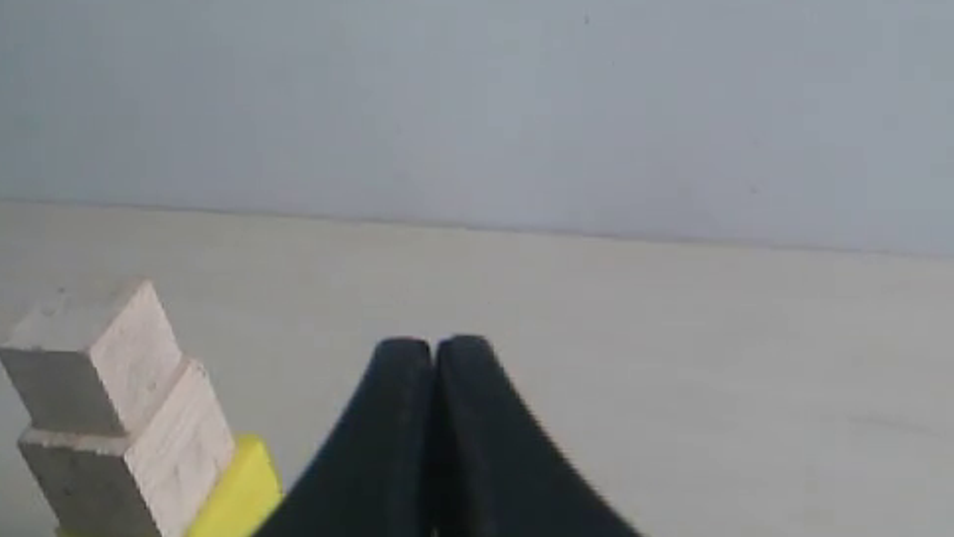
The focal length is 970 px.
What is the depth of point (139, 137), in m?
0.803
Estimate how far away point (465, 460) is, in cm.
8.8
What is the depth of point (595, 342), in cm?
60.3
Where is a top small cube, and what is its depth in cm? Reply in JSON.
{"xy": [93, 356], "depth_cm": 31.7}
